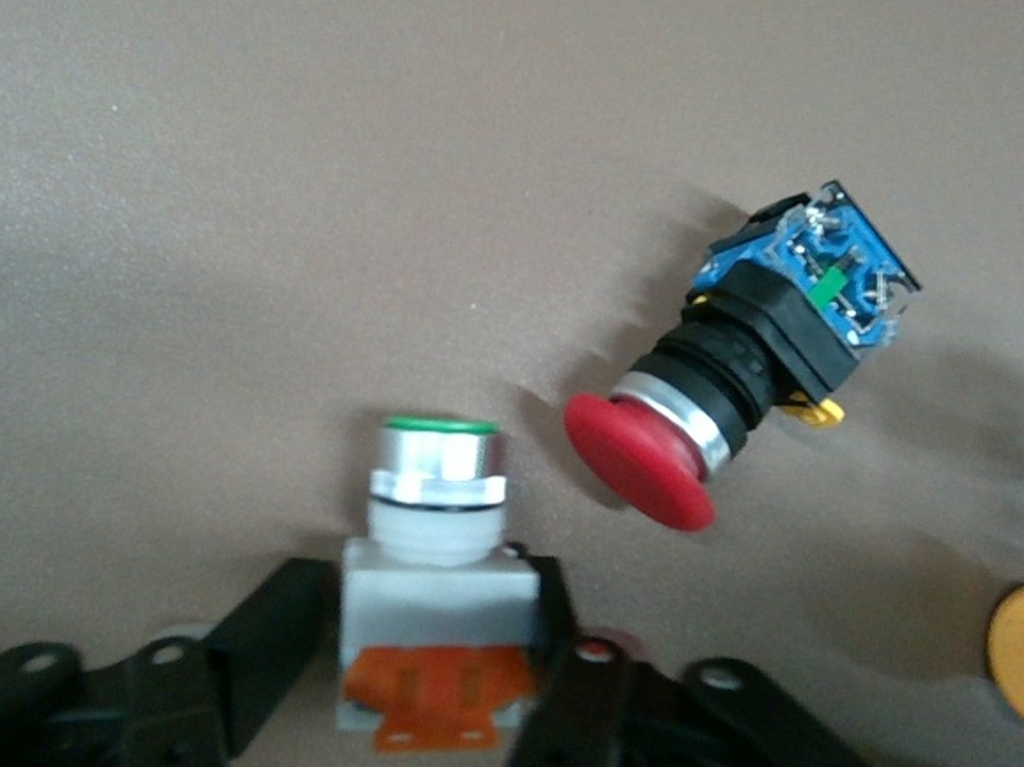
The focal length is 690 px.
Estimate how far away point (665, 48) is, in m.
0.171
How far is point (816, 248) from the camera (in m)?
0.147
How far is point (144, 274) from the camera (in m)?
0.147
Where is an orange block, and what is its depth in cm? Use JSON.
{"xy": [435, 695], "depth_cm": 12.6}
